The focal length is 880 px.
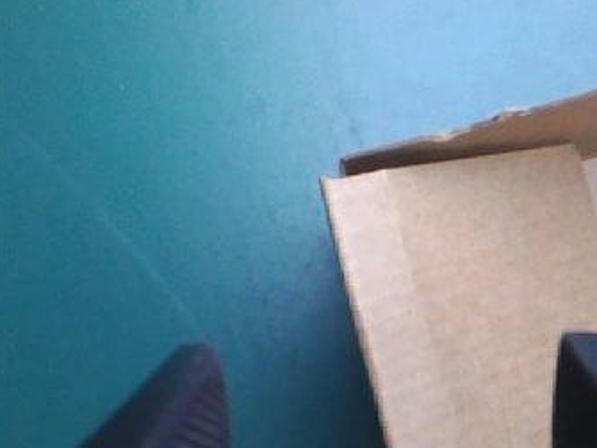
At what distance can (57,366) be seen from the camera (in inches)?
11.91

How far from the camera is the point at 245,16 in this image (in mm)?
311

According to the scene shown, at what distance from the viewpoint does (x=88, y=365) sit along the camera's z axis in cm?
30.2

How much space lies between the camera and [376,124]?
305 millimetres

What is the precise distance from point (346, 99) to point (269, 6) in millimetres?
43

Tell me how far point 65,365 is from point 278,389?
7.0cm

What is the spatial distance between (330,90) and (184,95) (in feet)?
0.17

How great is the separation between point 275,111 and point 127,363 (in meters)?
0.10

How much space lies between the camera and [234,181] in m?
0.31

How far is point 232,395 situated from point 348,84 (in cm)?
11.2

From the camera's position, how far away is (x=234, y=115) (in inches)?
12.14

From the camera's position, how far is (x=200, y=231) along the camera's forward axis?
305 mm

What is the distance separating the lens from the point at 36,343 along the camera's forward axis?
30.4 centimetres

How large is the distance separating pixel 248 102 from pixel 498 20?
0.306 feet

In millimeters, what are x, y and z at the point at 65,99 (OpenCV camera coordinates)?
(-80, -43, 312)

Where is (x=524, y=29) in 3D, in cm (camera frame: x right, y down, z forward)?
(8.1, -6.9, 30.5)

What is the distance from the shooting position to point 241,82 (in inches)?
12.17

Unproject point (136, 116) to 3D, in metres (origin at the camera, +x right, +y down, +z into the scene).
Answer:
(-0.056, -0.037, 0.310)
